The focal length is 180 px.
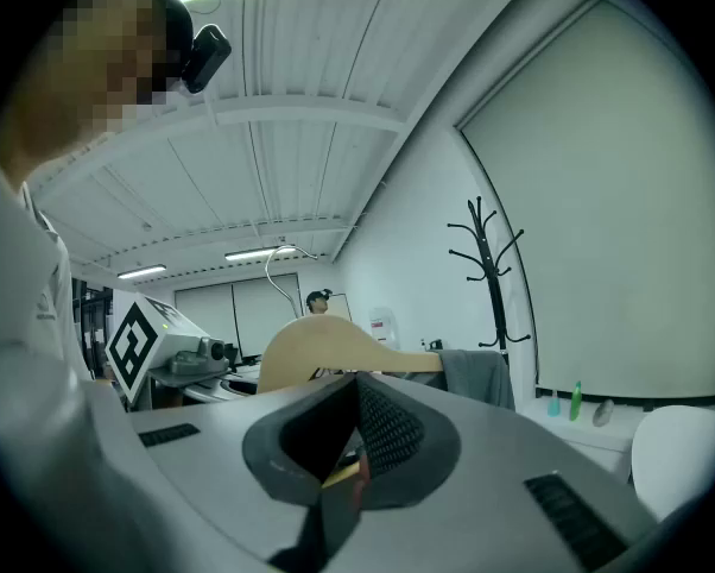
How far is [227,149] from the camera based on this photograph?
1.148 meters

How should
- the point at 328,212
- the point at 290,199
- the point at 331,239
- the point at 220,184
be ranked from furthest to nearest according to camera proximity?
the point at 331,239, the point at 328,212, the point at 290,199, the point at 220,184

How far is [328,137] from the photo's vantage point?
4.409ft

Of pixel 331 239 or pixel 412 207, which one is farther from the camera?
pixel 331 239

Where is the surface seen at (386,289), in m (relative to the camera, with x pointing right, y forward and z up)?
(0.379, 2.316, -0.039)

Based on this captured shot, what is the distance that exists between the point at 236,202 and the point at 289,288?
2547 mm

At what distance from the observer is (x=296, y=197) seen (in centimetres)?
212.4

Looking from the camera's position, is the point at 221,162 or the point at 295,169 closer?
the point at 221,162

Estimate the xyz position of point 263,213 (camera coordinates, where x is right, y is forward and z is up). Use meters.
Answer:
(-1.316, 2.222, 1.017)

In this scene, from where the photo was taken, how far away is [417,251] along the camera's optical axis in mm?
1650

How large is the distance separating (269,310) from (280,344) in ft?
14.254

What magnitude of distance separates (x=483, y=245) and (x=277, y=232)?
2612 mm

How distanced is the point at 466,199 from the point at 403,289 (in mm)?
1130

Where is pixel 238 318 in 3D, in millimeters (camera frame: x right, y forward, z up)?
(-2800, 3730, -751)

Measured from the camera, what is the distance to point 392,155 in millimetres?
1485

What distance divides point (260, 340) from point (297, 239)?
2477mm

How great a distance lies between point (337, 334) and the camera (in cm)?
15.4

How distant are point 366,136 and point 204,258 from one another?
363.8cm

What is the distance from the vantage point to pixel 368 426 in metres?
0.090

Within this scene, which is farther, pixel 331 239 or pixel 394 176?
pixel 331 239

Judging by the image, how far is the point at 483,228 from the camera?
2.534 feet

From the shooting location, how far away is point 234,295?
3.788m

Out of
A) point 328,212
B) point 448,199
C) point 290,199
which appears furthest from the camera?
point 328,212
